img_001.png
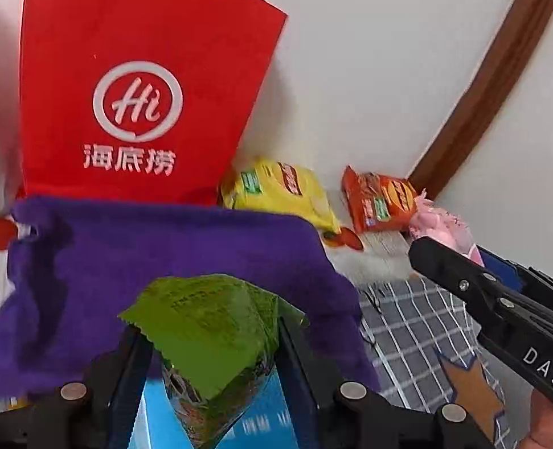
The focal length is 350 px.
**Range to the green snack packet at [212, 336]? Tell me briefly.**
I'd say 0.091 m.

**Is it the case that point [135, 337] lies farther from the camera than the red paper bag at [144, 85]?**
no

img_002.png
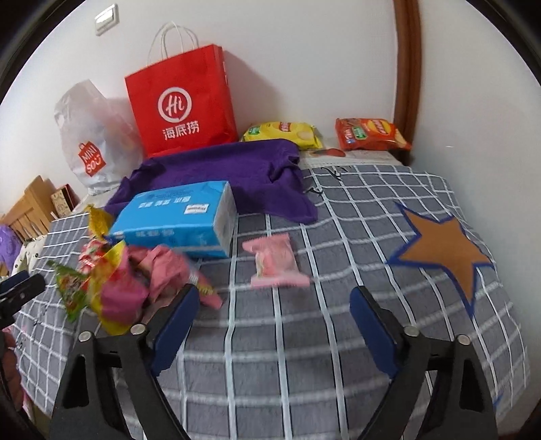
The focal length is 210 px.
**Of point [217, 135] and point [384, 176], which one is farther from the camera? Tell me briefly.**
It would be point [217, 135].

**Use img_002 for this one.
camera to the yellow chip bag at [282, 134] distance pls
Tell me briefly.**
The yellow chip bag at [282, 134] sits about 0.442 m away.

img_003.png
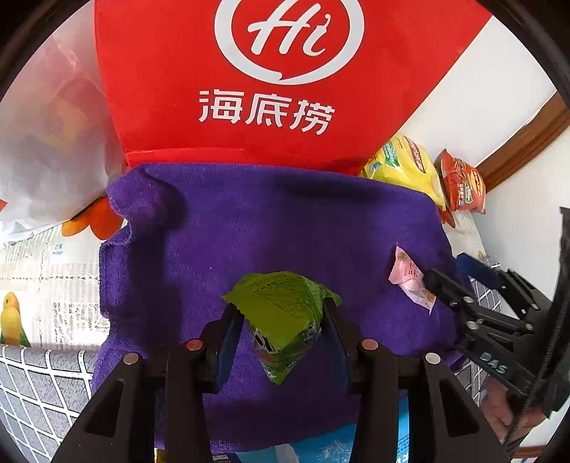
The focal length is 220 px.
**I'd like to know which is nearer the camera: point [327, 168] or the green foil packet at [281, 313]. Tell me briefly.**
The green foil packet at [281, 313] is closest.

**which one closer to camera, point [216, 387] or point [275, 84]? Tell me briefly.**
Point [216, 387] is in front.

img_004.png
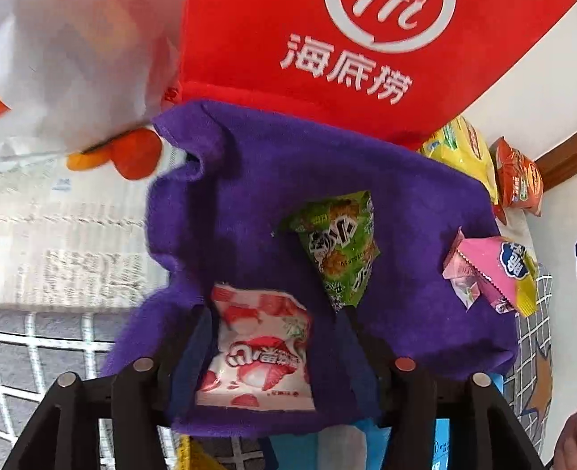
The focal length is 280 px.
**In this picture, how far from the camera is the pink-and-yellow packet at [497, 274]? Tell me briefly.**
Somewhere near 0.183 m.

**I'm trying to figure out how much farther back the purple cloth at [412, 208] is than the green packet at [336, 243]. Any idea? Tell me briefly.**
The purple cloth at [412, 208] is farther by 0.092 m.

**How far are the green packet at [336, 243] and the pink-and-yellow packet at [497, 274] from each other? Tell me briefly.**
Estimated: 0.157 m.

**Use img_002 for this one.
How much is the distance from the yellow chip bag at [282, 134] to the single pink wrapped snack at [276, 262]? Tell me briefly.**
It's about 0.350 m.

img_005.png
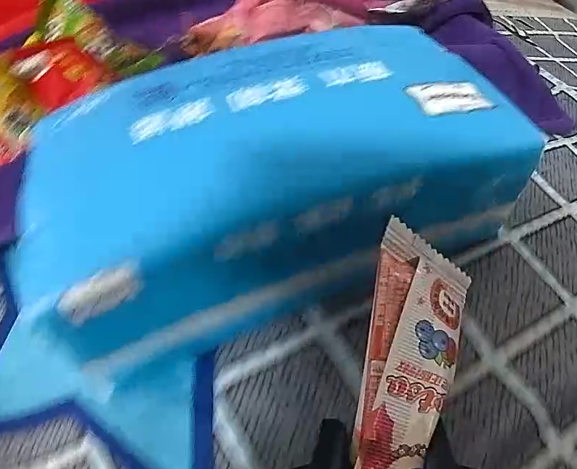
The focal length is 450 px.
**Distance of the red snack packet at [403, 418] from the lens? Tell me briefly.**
0.098 m or so.

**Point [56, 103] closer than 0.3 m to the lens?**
yes

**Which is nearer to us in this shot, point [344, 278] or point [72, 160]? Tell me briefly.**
Going with point [72, 160].

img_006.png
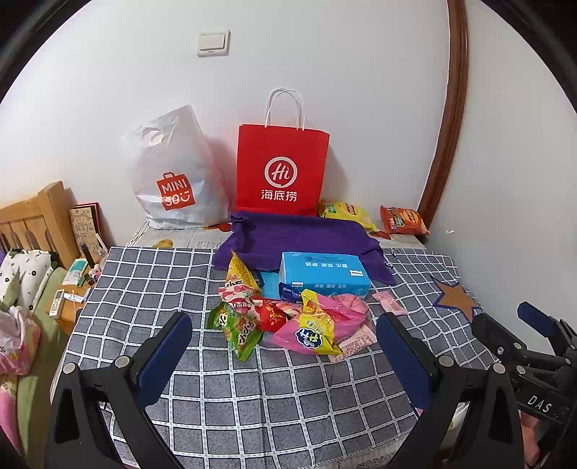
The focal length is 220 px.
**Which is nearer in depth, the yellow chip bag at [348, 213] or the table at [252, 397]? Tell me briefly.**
The table, by the look of it.

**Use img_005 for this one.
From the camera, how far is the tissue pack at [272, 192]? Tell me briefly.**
Looks like 0.108 m.

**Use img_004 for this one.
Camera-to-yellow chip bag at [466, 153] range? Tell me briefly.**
I'd estimate 0.276 m.

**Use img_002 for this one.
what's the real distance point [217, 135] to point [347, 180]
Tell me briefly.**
Roughly 0.294 m in a straight line.

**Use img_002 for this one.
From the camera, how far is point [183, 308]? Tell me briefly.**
Close to 0.086 m.

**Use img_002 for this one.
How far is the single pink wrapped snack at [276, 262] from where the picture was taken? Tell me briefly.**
Estimated at 0.199 m.

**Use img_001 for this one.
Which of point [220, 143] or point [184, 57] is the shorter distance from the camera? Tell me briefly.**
Point [184, 57] is closer to the camera.

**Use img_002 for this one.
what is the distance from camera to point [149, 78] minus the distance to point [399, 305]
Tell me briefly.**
Something like 0.142 m.

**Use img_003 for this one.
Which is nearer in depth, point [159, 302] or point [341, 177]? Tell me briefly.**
I'd say point [159, 302].

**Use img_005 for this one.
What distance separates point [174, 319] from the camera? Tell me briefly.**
Maybe 0.119 m.

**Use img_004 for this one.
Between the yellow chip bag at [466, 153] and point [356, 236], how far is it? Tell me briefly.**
approx 0.239 m

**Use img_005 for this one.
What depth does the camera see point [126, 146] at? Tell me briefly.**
It's 0.118 m away.

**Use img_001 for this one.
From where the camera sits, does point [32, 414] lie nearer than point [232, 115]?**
yes

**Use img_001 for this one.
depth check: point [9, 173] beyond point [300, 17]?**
no

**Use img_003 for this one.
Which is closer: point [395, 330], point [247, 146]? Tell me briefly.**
The closer one is point [247, 146].

